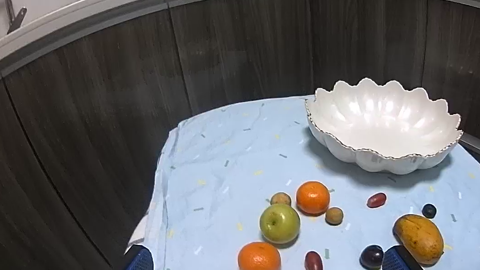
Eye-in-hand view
Which arrow key, right or left, moves a cursor on this image from the green apple toward the yellow mango?
Answer: right
If a robot that mixes up left and right were told to grab the one on the right in this view, which of the yellow mango or the green apple would it grab?
Answer: the green apple
